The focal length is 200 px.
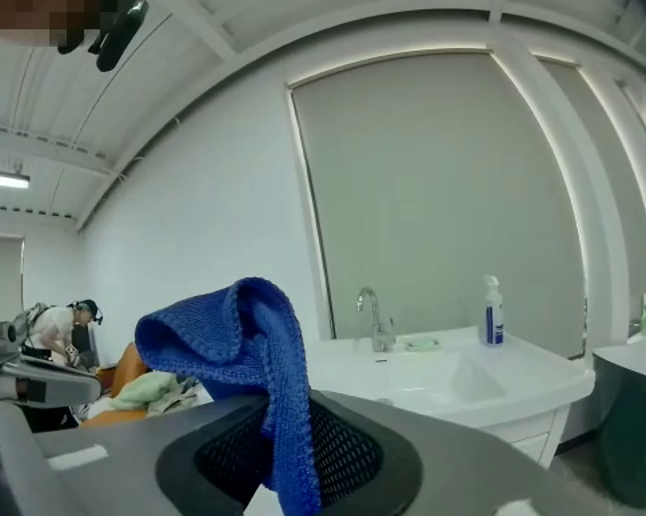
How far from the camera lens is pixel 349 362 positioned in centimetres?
64.5

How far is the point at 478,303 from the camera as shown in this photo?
854 mm

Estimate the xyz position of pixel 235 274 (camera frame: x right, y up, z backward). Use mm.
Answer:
(-487, -82, -1060)

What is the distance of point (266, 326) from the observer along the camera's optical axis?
0.315 ft

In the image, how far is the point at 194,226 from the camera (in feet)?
3.909

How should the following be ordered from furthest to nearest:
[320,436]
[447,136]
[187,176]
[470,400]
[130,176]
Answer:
[130,176] → [187,176] → [447,136] → [470,400] → [320,436]

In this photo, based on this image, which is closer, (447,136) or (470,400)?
(470,400)

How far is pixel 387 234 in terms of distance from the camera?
3.296ft

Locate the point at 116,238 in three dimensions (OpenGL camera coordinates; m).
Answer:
(-2.206, 0.308, -1.557)

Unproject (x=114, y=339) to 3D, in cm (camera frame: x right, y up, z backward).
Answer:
(-236.6, -85.5, -146.1)

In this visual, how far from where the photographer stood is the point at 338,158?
1112mm

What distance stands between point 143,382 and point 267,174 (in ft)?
4.462

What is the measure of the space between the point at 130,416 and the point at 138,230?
156.7 cm

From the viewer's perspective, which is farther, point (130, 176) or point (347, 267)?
point (130, 176)

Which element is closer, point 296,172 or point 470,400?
point 470,400

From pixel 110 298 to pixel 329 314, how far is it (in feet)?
8.207

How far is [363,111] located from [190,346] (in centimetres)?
140.8

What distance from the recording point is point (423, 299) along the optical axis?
92.8 cm

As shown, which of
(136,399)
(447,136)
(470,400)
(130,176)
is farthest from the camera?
(130,176)

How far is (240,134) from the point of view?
45.60 inches

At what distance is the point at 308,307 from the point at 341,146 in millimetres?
910

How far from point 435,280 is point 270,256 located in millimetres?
824

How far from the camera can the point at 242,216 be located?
1090 millimetres
